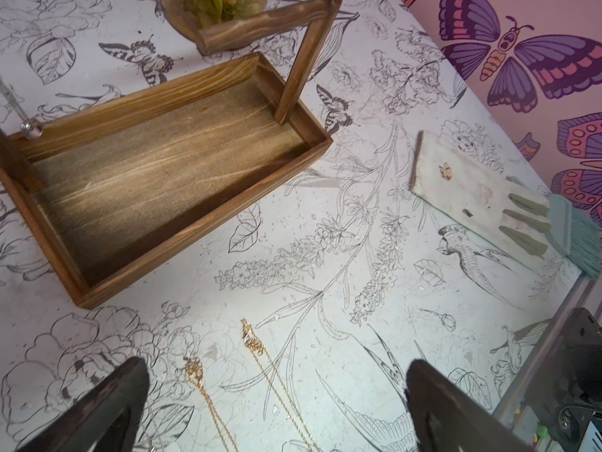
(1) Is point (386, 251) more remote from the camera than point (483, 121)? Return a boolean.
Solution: false
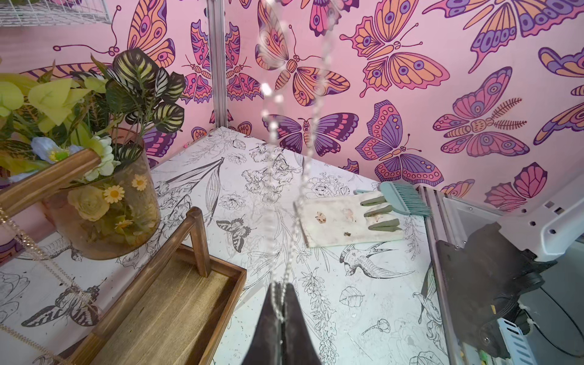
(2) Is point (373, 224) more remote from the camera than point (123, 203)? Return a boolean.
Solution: true
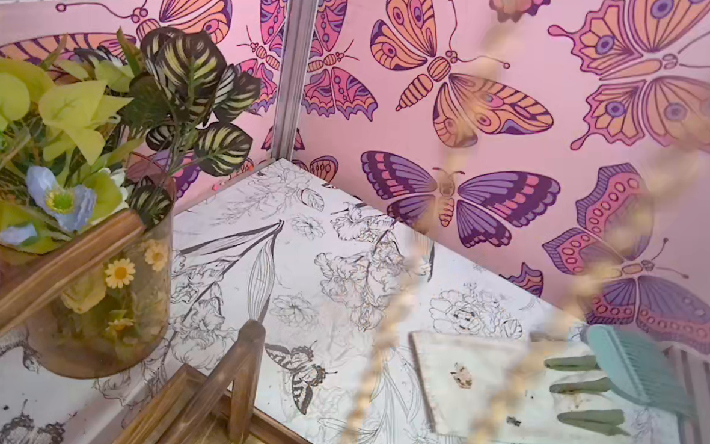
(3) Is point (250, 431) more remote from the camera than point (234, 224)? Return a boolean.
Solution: false
